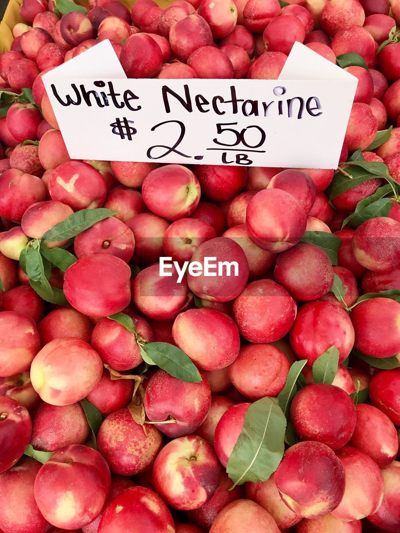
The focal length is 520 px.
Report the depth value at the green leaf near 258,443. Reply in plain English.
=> By my estimate, the green leaf near 258,443 is 38.1 centimeters from the camera.
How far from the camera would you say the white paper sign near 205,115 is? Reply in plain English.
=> The distance between the lens and the white paper sign near 205,115 is 48.8 centimeters.
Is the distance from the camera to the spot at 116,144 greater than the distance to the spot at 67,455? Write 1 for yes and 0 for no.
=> 1
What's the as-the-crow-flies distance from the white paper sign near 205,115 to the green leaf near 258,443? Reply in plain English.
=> The Euclidean distance from the white paper sign near 205,115 to the green leaf near 258,443 measures 29.6 centimeters.
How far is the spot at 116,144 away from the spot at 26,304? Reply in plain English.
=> A string stretched from the spot at 116,144 to the spot at 26,304 would measure 18.0 centimeters.
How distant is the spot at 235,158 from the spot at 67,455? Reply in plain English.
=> The direct distance between the spot at 67,455 and the spot at 235,158 works out to 31.0 centimeters.
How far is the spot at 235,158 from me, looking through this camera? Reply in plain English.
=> By my estimate, the spot at 235,158 is 51.4 centimeters from the camera.
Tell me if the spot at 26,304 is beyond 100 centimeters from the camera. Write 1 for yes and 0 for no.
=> 0
